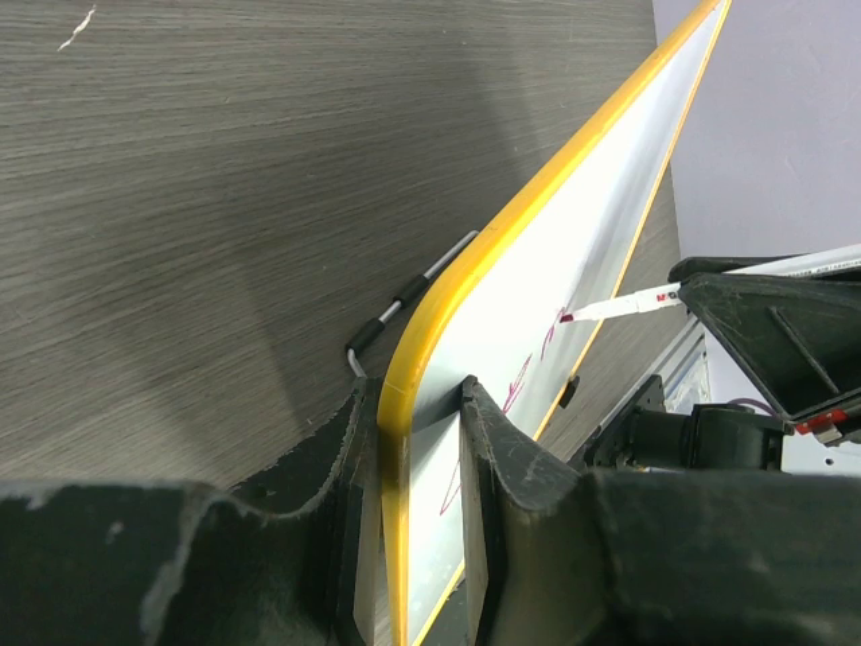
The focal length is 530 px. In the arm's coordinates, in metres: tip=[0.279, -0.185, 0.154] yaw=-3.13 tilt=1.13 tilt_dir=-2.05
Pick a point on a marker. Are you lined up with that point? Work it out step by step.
Marker: at (832, 261)
Spot straight below the gripper: (207, 374)
Offset right in the image ≈ 0.168 m
Offset up in the image ≈ 0.049 m
Image right, in the arm's axes = (cos(yaw), sin(yaw)) = (cos(-3.13), sin(-3.13)) = (-1.000, -0.012)
Image up, in the arm's axes = (-sin(yaw), cos(yaw)) = (0.012, -1.000)
Move = offset right × image right + offset up × image up = 0.168 × (-1.000, -0.012) + 0.049 × (0.012, -1.000) = (-0.167, -0.051) m
Goal = tip + move = (0.279, -0.185) + (-0.167, -0.051) = (0.112, -0.236) m
Length of the move = √((-0.167)² + (-0.051)²) = 0.175 m
Lined up (within 0.02 m)? 0.175 ≥ 0.02, so no
